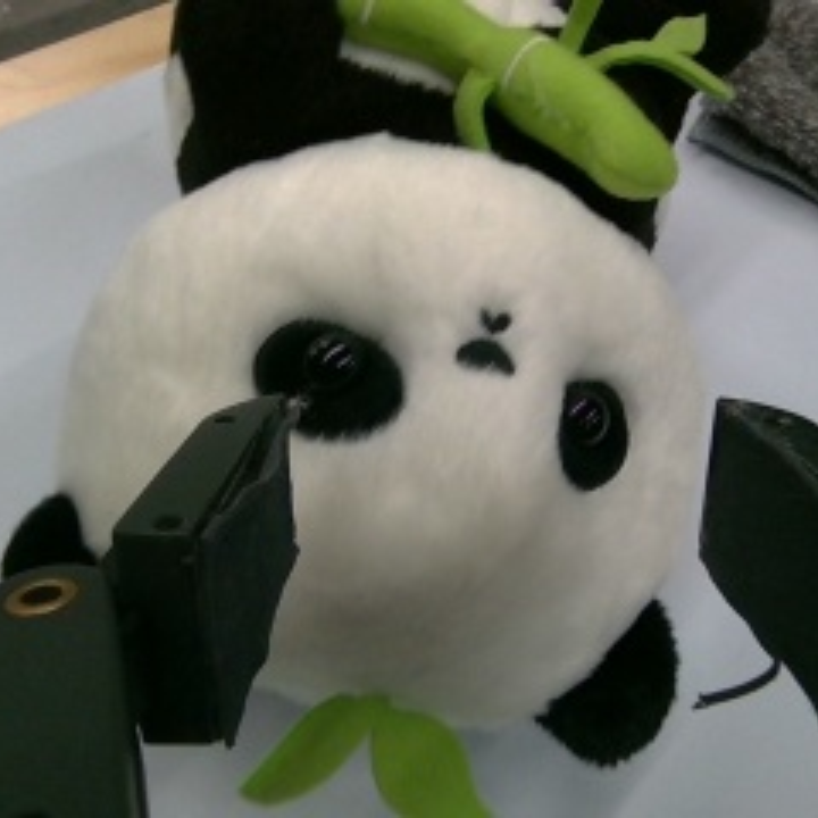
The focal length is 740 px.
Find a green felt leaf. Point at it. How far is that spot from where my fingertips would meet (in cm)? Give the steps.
Where the fingertips would meet: at (499, 458), depth: about 11.4 cm
Green felt leaf: at (417, 754), depth: about 17.7 cm
Ahead = object depth - fingertip depth = 17.7 - 11.4 = 6.3 cm
Right of the fingertips: about -1.4 cm
Down from the fingertips: about 7.6 cm
Distance = sqrt(ahead^2 + right^2 + down^2) = sqrt(6.3^2 + (-1.4)^2 + 7.6^2) = 10.0 cm
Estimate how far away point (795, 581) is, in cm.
8.0
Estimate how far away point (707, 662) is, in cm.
20.8
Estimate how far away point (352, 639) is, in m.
0.16
